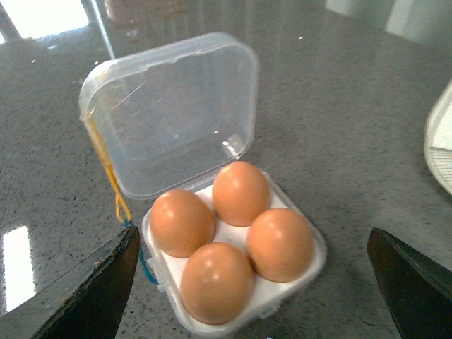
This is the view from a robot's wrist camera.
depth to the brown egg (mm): 147
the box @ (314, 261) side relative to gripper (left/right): right
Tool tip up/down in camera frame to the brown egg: down
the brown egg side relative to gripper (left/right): left
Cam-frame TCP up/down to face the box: down
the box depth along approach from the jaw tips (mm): 48
